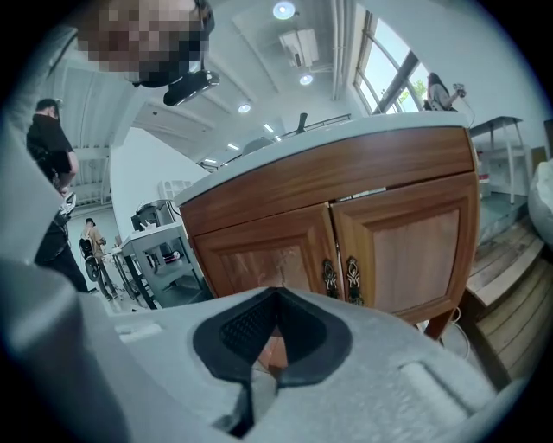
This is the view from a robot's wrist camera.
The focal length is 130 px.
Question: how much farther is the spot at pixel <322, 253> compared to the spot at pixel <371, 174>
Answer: 4.2 centimeters

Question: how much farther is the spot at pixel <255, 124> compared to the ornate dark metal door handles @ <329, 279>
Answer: 510.3 centimeters

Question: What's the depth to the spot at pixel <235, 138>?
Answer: 558.3 centimeters

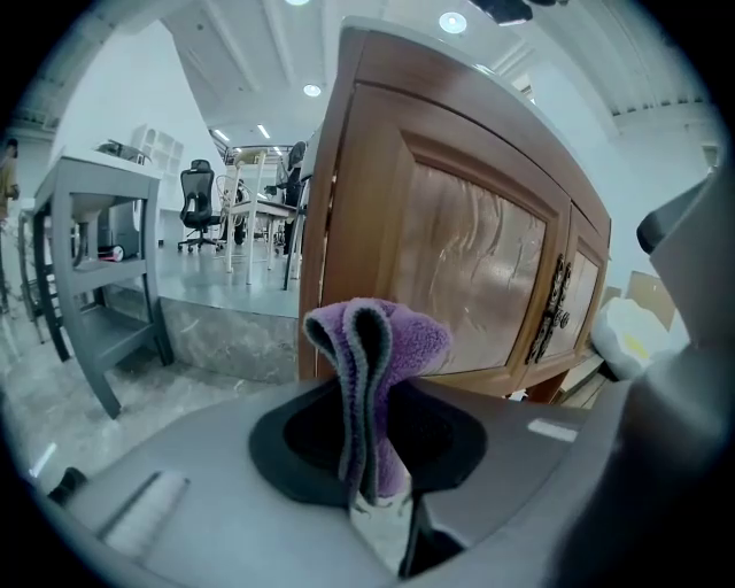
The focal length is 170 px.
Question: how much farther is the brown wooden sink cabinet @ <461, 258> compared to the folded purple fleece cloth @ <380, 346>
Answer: 6.4 centimeters

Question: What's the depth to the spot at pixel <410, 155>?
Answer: 9.8 centimeters

